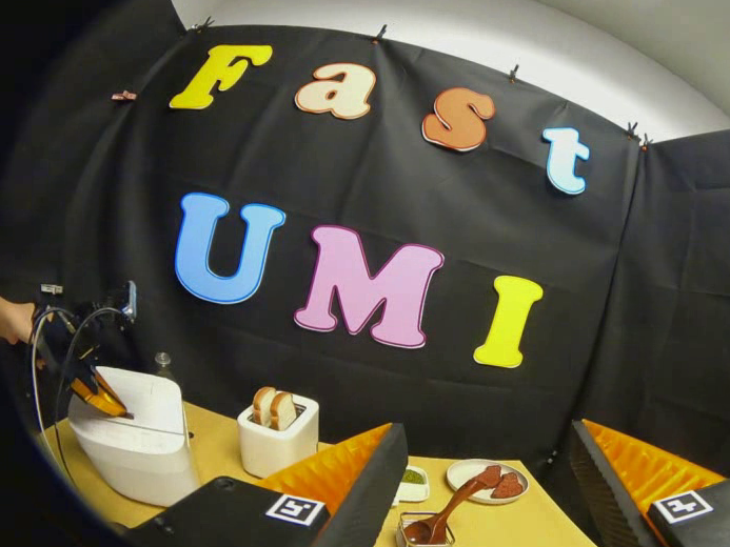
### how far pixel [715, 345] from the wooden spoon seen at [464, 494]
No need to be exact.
about 77 cm

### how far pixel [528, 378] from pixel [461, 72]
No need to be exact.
about 124 cm

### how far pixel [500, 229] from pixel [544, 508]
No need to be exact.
about 87 cm

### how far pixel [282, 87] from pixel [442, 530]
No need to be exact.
about 132 cm

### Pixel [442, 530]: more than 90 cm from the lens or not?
nope

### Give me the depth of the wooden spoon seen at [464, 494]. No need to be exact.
about 41 cm

